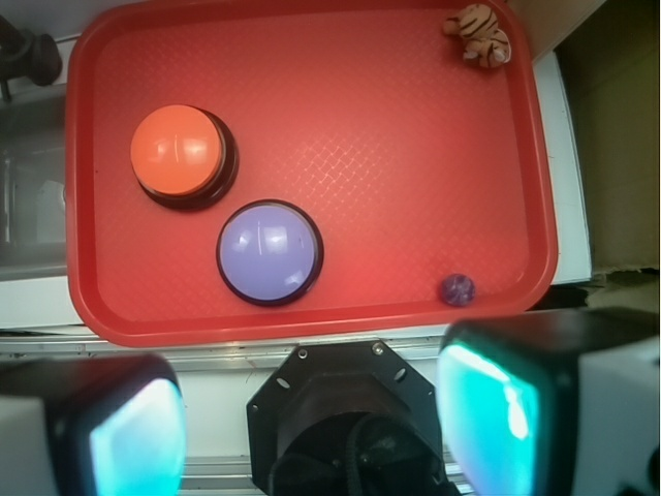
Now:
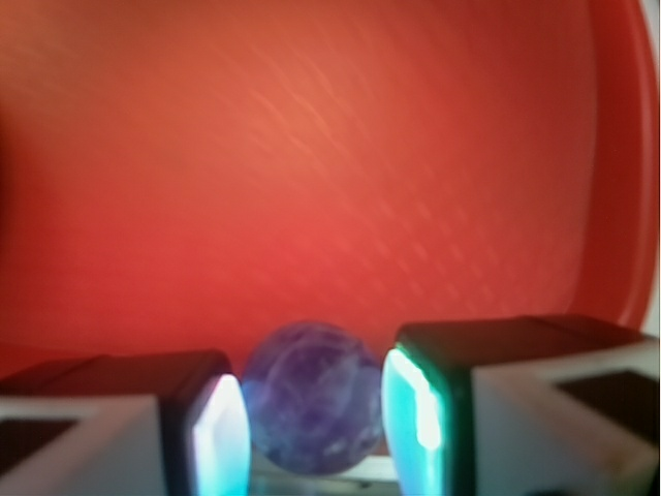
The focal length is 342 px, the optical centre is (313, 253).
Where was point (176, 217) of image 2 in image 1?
[387, 255]
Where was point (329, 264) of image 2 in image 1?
[439, 261]
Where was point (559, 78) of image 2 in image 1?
[504, 182]
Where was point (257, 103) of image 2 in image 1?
[406, 213]
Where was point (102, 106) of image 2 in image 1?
[357, 223]
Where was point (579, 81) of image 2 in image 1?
[512, 180]
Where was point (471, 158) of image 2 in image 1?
[478, 217]
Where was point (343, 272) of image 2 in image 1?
[444, 263]
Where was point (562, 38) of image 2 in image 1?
[503, 167]
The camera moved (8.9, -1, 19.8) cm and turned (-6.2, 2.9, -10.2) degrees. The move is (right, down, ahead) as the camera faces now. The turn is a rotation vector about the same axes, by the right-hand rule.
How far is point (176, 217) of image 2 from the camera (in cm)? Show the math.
Same point in image 1: (387, 255)
Lens distortion: small
Corrected for the turn = (387, 255) rotated by (6.2, -2.9, 10.2) degrees = (371, 230)
Parallax in x = 371 − 176 = 195 px
Pixels from centre = 371 − 313 = 58 px
Depth = (focal length × move right − pixels from centre × move ahead) ÷ parallax = (342 × 8.9 − 58 × 19.8) ÷ 195 = (3043.8 − 1148.4) ÷ 195 = 1895.4 ÷ 195 = 9.7 cm
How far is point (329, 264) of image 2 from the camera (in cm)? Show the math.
Same point in image 1: (439, 261)
Lens distortion: small
Corrected for the turn = (439, 261) rotated by (6.2, -2.9, 10.2) degrees = (420, 245)
Parallax in x = 420 − 329 = 91 px
Pixels from centre = 420 − 313 = 107 px
Depth = (focal length × move right − pixels from centre × move ahead) ÷ parallax = (342 × 8.9 − 107 × 19.8) ÷ 91 = (3043.8 − 2118.6) ÷ 91 = 925.2 ÷ 91 = 10.2 cm
